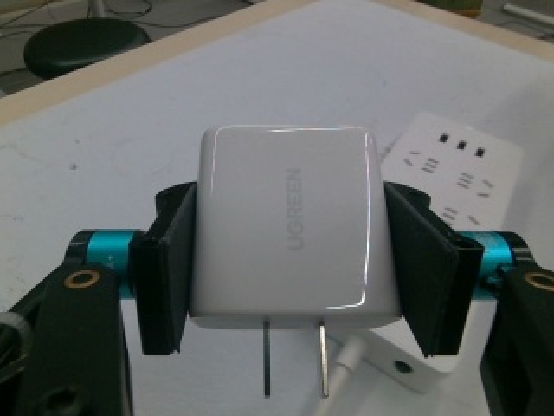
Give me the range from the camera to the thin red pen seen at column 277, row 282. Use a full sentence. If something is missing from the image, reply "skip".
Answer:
skip
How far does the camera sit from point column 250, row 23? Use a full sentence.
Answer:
The z-distance from the camera to point column 250, row 23 is 50.3cm.
